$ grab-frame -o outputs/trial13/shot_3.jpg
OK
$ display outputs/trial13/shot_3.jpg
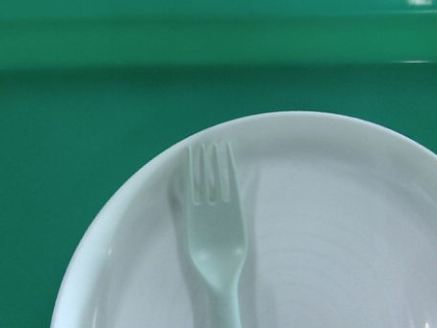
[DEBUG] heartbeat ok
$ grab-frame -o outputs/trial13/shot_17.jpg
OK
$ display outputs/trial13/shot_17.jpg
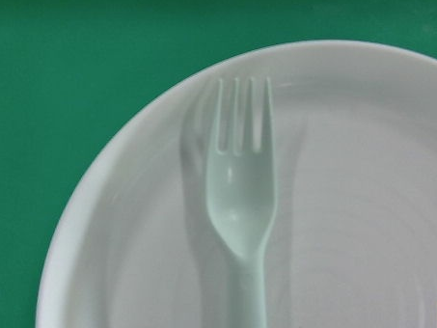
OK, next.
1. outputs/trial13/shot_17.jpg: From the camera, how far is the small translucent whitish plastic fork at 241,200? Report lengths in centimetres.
Approximately 15.9 centimetres.
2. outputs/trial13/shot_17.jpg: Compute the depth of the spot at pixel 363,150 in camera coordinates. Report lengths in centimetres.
Somewhere near 16.1 centimetres.
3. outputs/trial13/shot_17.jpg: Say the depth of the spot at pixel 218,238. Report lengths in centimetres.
Estimated at 15.8 centimetres.
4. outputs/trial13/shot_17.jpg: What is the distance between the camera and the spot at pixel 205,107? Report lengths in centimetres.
That's 16.0 centimetres.
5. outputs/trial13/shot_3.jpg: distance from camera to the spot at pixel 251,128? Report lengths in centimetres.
Roughly 17.1 centimetres from the viewpoint.
